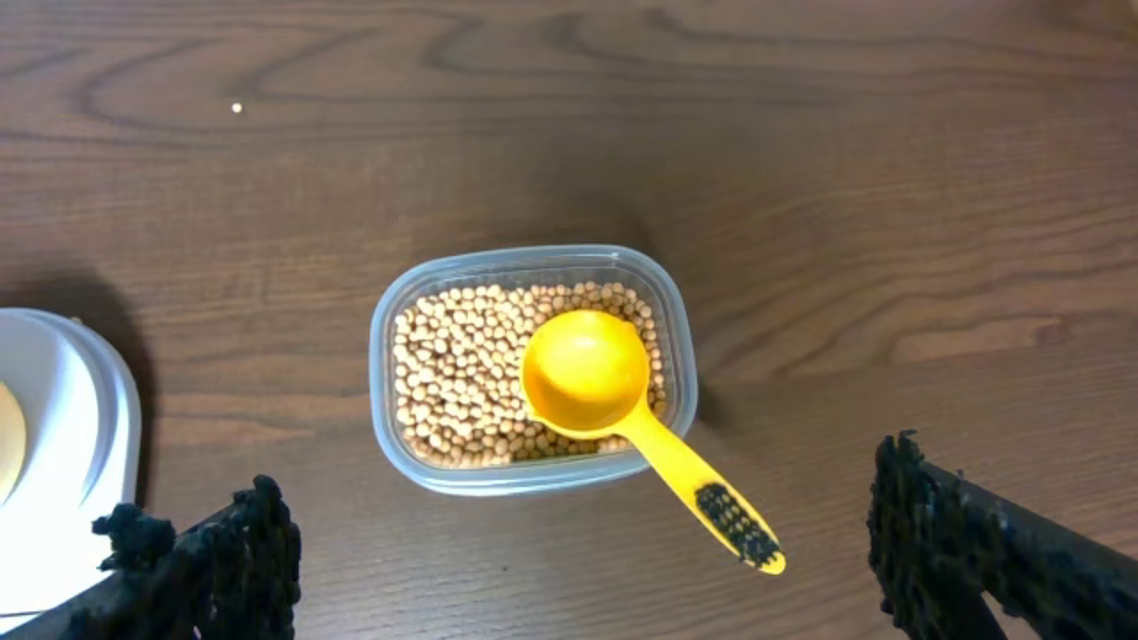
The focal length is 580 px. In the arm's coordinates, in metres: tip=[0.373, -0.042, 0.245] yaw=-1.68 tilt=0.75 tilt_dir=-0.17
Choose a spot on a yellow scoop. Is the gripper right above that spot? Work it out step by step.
Yellow scoop: at (587, 358)
Where the gripper would land: (538, 515)
Error right in the picture: about 0.023 m
Error up in the picture: about 0.078 m
Picture right, in the arm's axes = (cos(yaw), sin(yaw)) = (cos(-1.68), sin(-1.68)) = (-0.109, -0.994)
Picture up, in the arm's axes = (-sin(yaw), cos(yaw)) = (0.994, -0.109)
Move = error right * picture right + error up * picture up = 0.023 * (-0.109, -0.994) + 0.078 * (0.994, -0.109) = (0.075, -0.031) m
Goal = tip + move = (0.373, -0.042) + (0.075, -0.031) = (0.448, -0.073) m
Length of the move = sqrt(0.075^2 + (-0.031)^2) = 0.081 m
Lined up (within 0.02 m)? 0.081 >= 0.02, so no
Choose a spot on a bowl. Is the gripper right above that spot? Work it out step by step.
Bowl: at (566, 265)
Where the gripper would land: (538, 515)
Error right in the picture: about 0.010 m
Error up in the picture: about 0.127 m
Picture right, in the arm's axes = (cos(yaw), sin(yaw)) = (cos(-1.68), sin(-1.68)) = (-0.109, -0.994)
Picture up, in the arm's axes = (-sin(yaw), cos(yaw)) = (0.994, -0.109)
Move = error right * picture right + error up * picture up = 0.010 * (-0.109, -0.994) + 0.127 * (0.994, -0.109) = (0.125, -0.024) m
Goal = tip + move = (0.373, -0.042) + (0.125, -0.024) = (0.498, -0.066) m
Length of the move = sqrt(0.125^2 + (-0.024)^2) = 0.127 m
Lined up (within 0.02 m)? 0.127 >= 0.02, so no
